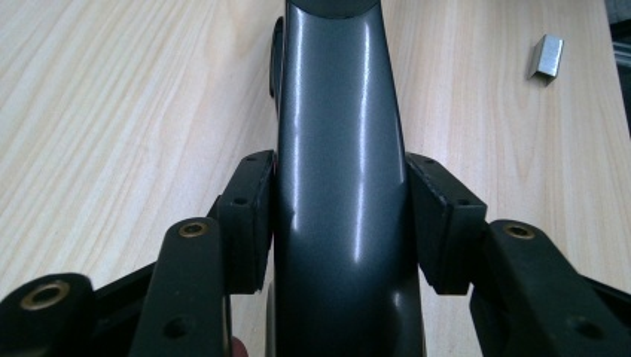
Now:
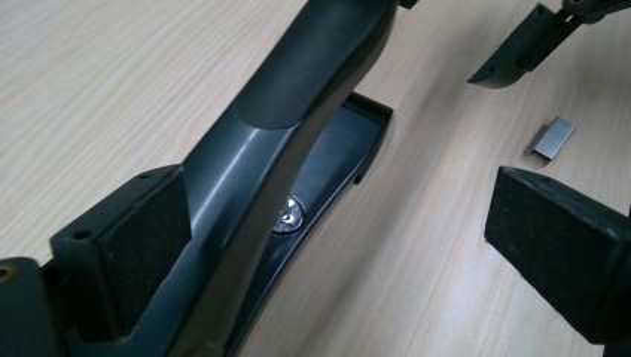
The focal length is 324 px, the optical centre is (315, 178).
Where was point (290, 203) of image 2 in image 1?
hidden
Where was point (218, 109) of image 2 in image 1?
[190, 96]
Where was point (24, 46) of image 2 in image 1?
out of view
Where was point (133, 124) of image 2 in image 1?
[82, 138]
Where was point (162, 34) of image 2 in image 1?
[75, 17]
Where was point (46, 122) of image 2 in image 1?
out of view
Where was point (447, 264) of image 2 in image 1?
[499, 202]
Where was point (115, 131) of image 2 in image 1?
[60, 153]
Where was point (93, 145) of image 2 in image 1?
[33, 178]
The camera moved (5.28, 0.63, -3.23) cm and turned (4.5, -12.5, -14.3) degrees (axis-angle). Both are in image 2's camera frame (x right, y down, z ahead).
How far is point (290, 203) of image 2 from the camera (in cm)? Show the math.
Same point in image 1: hidden, so can't triangulate
Depth ≈ 18.3 cm
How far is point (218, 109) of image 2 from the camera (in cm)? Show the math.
Same point in image 1: (190, 96)
Lens distortion: small
Without the rotation = (190, 96) rotated by (-4.5, 12.5, 14.3) degrees = (286, 108)
Parallax in x = 286 − 218 = 68 px
Pixels from centre = 286 − 315 = -29 px
Depth = (focal length × move right − pixels from centre × move ahead) ÷ parallax = (324 × 5.28 − (-29) × (-3.23)) ÷ 68 = (1710.72 − 93.67) ÷ 68 = 1617.05 ÷ 68 = 23.8 cm
